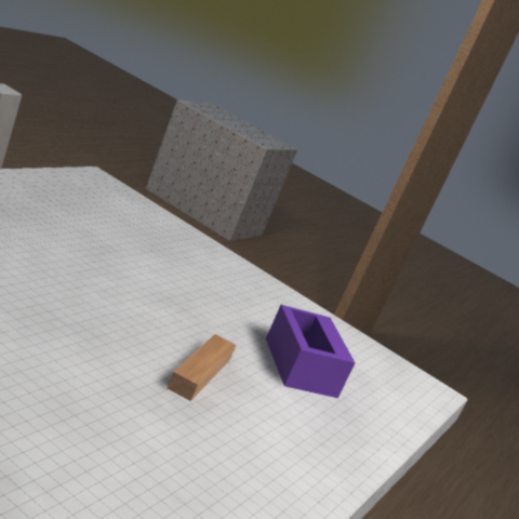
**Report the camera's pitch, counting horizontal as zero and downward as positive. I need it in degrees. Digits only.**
20

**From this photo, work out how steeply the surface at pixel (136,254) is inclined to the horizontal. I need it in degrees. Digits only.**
0

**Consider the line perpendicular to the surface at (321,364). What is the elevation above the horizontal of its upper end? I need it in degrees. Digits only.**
0

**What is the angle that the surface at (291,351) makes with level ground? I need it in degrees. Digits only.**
90

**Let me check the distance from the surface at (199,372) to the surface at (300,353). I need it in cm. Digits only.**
9

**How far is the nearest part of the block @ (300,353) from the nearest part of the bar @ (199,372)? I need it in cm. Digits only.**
4

